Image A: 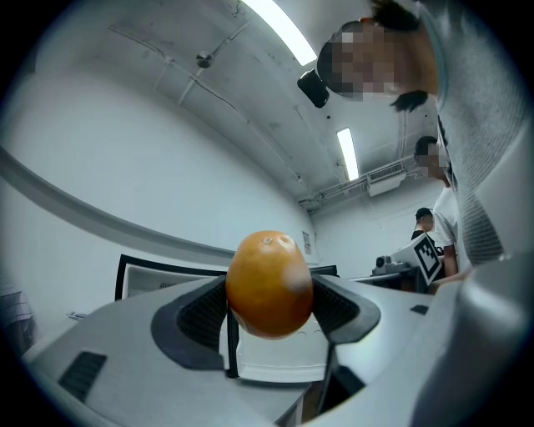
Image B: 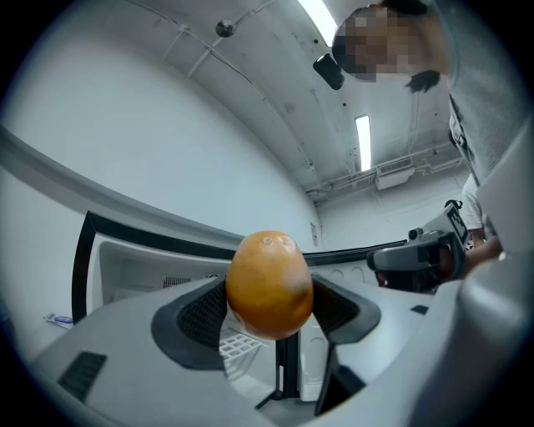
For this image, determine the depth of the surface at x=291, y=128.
approx. 1.87 m

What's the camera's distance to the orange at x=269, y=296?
approx. 0.06 m

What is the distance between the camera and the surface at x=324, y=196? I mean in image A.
approx. 2.70 m

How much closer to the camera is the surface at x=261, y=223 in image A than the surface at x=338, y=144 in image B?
0.31 m

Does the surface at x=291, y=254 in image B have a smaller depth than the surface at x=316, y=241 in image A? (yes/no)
yes

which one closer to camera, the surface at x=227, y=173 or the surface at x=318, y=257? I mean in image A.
the surface at x=227, y=173

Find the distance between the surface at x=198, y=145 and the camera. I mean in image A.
approx. 1.30 m

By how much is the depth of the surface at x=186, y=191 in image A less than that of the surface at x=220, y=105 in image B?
0.22 m

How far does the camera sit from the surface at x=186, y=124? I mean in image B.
approx. 0.85 m

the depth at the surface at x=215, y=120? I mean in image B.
approx. 1.15 m

